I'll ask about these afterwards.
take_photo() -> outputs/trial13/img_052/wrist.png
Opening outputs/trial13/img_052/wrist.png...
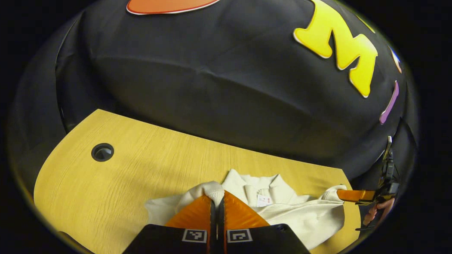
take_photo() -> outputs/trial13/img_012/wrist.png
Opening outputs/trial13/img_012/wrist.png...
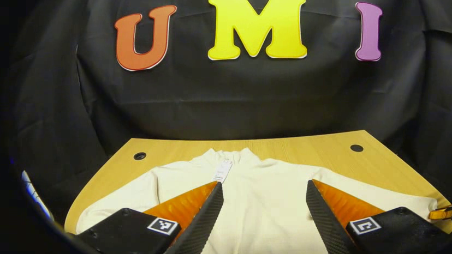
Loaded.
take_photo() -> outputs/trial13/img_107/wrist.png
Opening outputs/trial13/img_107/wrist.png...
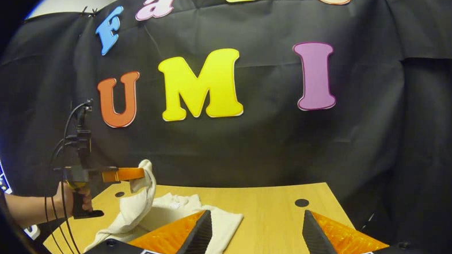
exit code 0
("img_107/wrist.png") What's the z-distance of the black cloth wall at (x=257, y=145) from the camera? The black cloth wall at (x=257, y=145) sits about 74 centimetres away.
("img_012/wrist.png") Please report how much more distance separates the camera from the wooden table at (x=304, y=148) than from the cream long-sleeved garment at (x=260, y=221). 26 centimetres farther.
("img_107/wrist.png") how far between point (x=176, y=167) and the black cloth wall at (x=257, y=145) Looks like 41 centimetres.
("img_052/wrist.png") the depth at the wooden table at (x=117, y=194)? It's about 18 centimetres away.
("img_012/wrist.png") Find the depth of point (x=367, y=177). I'd say 36 centimetres.
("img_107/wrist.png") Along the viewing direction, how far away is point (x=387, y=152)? 58 centimetres from the camera.
